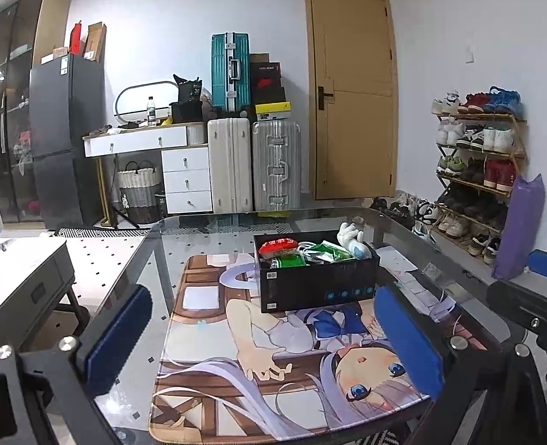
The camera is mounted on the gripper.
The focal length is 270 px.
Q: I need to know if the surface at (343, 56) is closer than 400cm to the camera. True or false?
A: True.
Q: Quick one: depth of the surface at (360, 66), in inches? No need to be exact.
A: 83in.
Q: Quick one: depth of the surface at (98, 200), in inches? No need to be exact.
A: 76in.
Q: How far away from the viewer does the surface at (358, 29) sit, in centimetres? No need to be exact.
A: 196cm.
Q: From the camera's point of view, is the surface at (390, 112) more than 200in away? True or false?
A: False.
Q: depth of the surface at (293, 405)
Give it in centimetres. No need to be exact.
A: 22cm.
